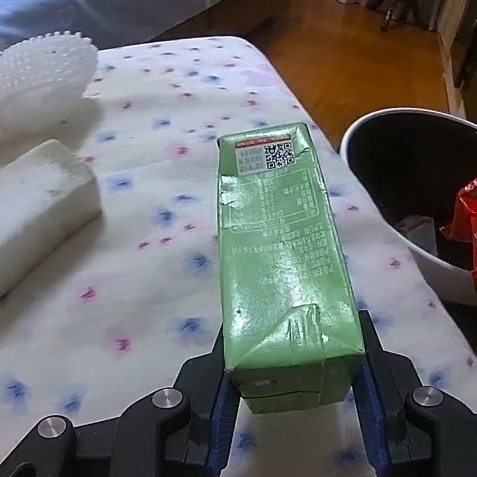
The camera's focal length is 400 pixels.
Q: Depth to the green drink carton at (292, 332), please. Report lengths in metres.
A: 0.091 m or so.
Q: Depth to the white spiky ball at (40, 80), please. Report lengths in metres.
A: 0.201 m or so.
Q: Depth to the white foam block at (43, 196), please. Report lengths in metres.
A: 0.159 m or so.
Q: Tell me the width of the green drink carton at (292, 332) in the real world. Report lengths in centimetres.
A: Around 3.2 cm across.
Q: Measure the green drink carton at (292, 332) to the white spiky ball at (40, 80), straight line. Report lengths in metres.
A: Roughly 0.227 m.
